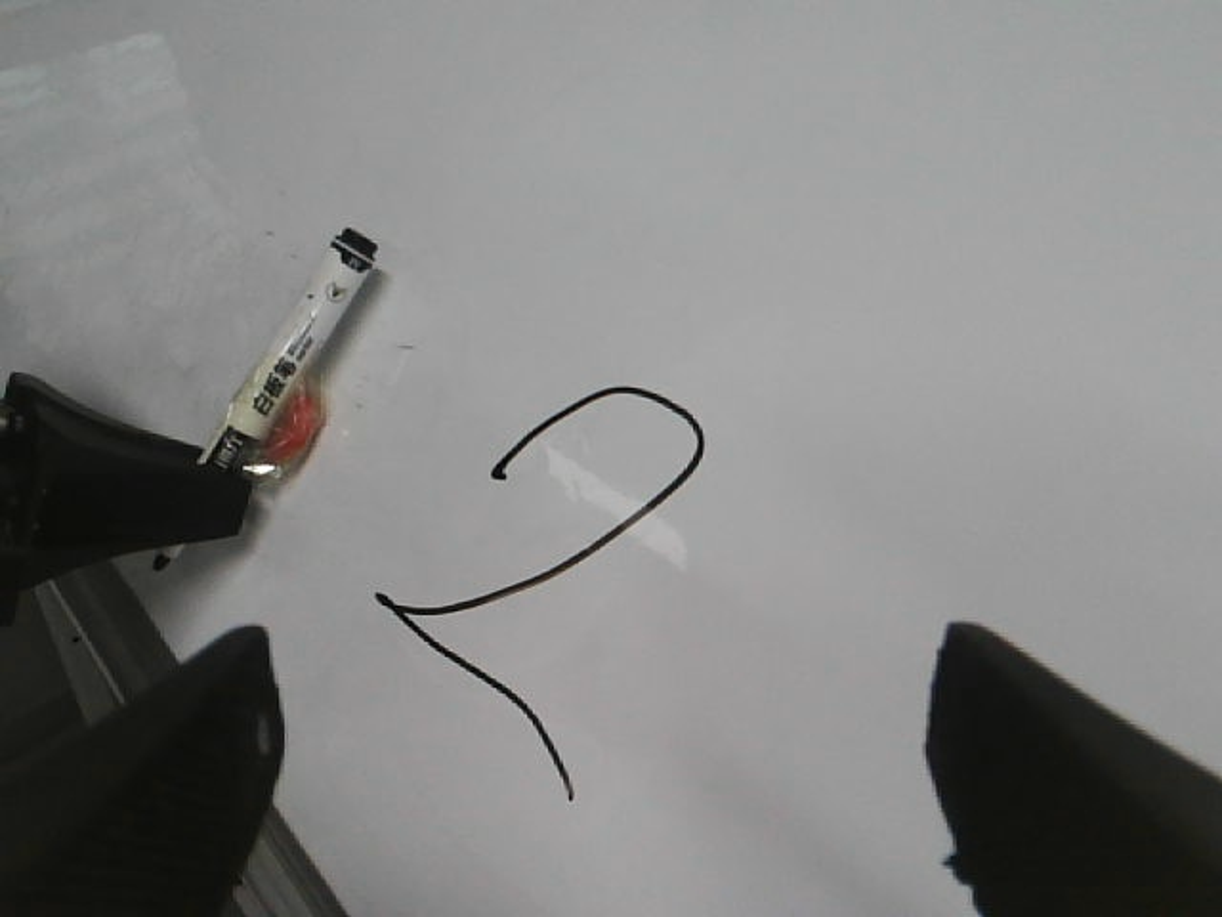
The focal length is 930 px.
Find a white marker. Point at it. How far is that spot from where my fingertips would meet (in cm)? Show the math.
Where the fingertips would meet: pixel (623, 692), depth ≈ 11.7 cm
White marker: pixel (346, 266), depth ≈ 32.2 cm
Forward = object depth - fingertip depth = 32.2 - 11.7 = 20.5 cm
Right of the fingertips ≈ -9.4 cm
Down from the fingertips ≈ -9.1 cm
Distance = sqrt(forward^2 + right^2 + down^2) = sqrt(20.5^2 + (-9.4)^2 + (-9.1)^2) = 24.3 cm
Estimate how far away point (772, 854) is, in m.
0.227
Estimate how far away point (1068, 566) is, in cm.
21.1
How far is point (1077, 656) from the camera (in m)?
0.206
